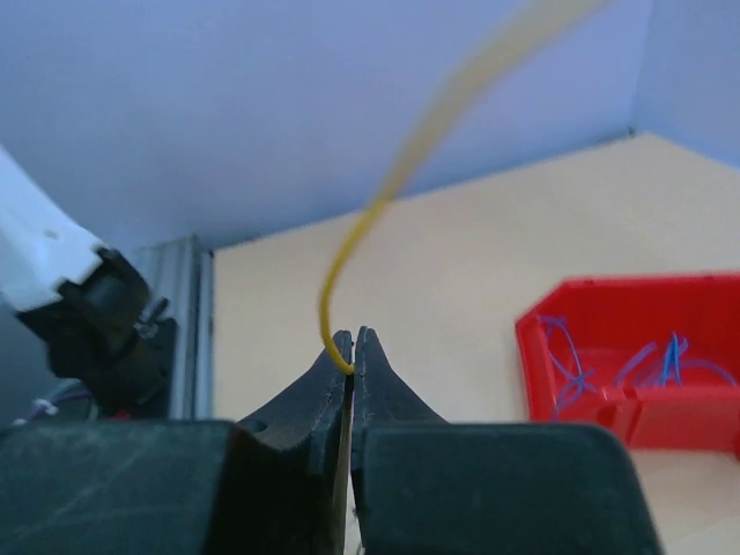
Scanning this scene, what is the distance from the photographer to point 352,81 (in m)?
0.622

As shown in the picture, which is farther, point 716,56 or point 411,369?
point 716,56

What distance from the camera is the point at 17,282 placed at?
0.317 metres

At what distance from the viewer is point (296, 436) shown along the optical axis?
67mm

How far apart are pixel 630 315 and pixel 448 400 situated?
0.170m

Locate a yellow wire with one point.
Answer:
(383,197)

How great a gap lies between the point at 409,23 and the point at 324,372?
616mm

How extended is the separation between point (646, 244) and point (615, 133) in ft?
1.295

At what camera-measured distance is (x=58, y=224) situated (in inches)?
13.27

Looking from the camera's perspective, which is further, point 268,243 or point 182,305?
point 268,243

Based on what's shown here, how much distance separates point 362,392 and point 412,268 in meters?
0.430

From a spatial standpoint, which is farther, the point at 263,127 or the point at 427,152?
the point at 427,152

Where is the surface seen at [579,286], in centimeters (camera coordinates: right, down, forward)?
(16.9, 0.4, 37.0)

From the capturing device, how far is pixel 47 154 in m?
0.575

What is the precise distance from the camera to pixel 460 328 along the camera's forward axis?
437 millimetres

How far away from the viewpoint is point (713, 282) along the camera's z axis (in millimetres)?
346

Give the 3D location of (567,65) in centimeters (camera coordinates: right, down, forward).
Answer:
(29.8, -33.0, 69.3)

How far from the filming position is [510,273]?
48.6 centimetres
